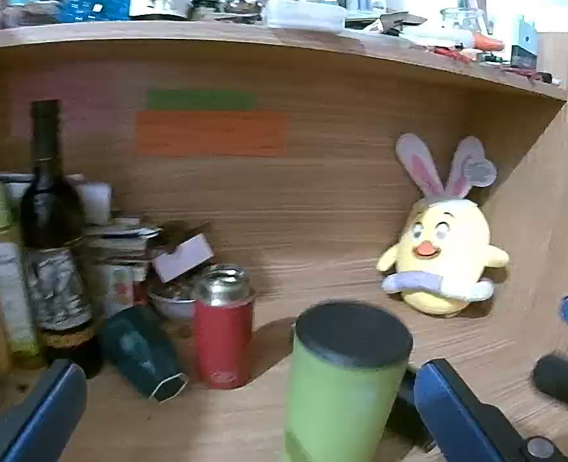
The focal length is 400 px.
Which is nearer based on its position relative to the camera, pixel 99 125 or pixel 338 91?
pixel 99 125

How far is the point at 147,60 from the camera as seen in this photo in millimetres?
453

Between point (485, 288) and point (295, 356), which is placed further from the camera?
point (485, 288)

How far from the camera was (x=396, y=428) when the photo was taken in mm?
340

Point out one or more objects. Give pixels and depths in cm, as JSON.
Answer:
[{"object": "cluttered shelf", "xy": [251, 39], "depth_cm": 29.7}, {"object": "wine bottle", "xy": [55, 246], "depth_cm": 32.3}, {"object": "green cup", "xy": [335, 417], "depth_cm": 19.3}]

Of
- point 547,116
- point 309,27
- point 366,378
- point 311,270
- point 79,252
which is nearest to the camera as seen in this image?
point 366,378

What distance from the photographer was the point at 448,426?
87 millimetres

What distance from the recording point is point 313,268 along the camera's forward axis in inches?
25.22

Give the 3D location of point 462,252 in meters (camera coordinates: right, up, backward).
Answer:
(0.256, -0.027, -0.528)

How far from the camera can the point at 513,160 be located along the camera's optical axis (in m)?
0.526

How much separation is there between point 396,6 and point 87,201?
541 mm

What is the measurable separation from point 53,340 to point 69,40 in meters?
0.289

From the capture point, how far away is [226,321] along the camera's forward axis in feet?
1.213

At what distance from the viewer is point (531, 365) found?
0.459 metres

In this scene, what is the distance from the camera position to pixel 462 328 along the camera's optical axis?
0.556m

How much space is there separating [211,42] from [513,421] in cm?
49.6

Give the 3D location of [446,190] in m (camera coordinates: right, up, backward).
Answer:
(0.261, 0.067, -0.601)

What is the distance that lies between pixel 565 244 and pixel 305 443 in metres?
0.445
